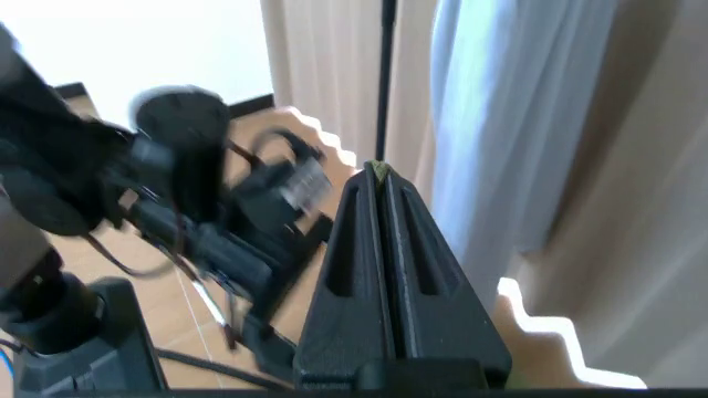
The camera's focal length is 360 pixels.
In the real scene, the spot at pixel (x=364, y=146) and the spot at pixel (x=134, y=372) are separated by 93.4 centimetres, point to point.
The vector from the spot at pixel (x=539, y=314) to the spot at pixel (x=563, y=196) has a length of 37.0 centimetres.
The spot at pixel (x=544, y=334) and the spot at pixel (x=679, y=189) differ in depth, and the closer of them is the spot at pixel (x=679, y=189).
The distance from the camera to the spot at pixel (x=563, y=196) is 73.4 centimetres.
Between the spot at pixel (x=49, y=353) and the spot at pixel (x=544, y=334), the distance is 101.4 centimetres.
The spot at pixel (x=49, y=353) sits 43.7 centimetres from the camera.
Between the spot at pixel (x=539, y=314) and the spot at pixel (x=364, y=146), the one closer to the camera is the spot at pixel (x=539, y=314).
